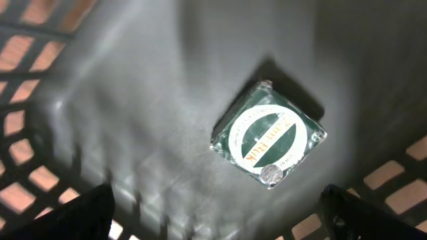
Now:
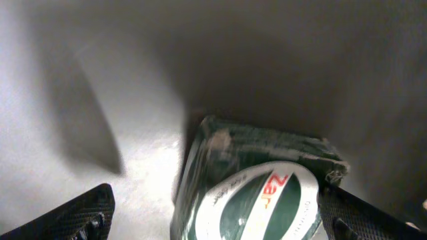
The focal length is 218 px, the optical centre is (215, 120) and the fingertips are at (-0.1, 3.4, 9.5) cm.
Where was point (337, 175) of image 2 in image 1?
[319, 137]
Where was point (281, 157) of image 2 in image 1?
[292, 108]
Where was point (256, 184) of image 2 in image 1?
[273, 117]
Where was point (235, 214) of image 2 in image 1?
[256, 131]
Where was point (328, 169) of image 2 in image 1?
[315, 130]
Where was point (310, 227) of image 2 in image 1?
[291, 165]
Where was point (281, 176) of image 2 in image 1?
[288, 121]
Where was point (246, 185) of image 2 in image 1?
[269, 115]
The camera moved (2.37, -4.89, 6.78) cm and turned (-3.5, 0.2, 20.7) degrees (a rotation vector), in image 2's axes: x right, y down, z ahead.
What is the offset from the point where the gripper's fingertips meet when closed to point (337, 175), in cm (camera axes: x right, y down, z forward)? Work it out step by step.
Match in image 1: (319, 137)
Lens distortion: small
Corrected for the turn = (319, 137) rotated by (3.5, -0.2, -20.7) degrees = (315, 86)
Disparity in y = 86 - 175 = -89 px
Pixels from centre = 86 - 120 = -34 px
Depth = (focal length × move down - pixels from centre × move ahead) / disparity = (218 × (-4.89) - (-34) × 6.78) / (-89) = (-1066.02 - (-230.52)) / (-89) = -835.5 / (-89) = 9.4 cm
Right of the camera = (x - centre x) × depth / focal length = (337 - 215) × 9.4 / 218 = 5.3 cm
Down from the camera = (y - centre y) × depth / focal length = (175 - 120) × 9.4 / 218 = 2.4 cm
Offset = (right, down, depth) - fingertips = (5.3, 2.4, 9.4) - (-0.1, 3.4, 9.5) = (5.4, -1.0, -0.1) cm
Would closing now pinch that exact spot? no
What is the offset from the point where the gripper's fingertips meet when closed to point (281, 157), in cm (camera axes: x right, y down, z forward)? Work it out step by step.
Match in image 1: (292, 108)
Lens distortion: small
Corrected for the turn = (292, 108) rotated by (3.5, -0.2, -20.7) degrees = (280, 68)
Disparity in y = 68 - 157 = -89 px
Pixels from centre = 68 - 120 = -52 px
Depth = (focal length × move down - pixels from centre × move ahead) / disparity = (218 × (-4.89) - (-52) × 6.78) / (-89) = (-1066.02 - (-352.56)) / (-89) = -713.46 / (-89) = 8.0 cm
Right of the camera = (x - centre x) × depth / focal length = (281 - 215) × 8.0 / 218 = 2.4 cm
Down from the camera = (y - centre y) × depth / focal length = (157 - 120) × 8.0 / 218 = 1.4 cm
Offset = (right, down, depth) - fingertips = (2.4, 1.4, 8.0) - (-0.1, 3.4, 9.5) = (2.5, -2.0, -1.5) cm
Would closing now pinch that exact spot? no
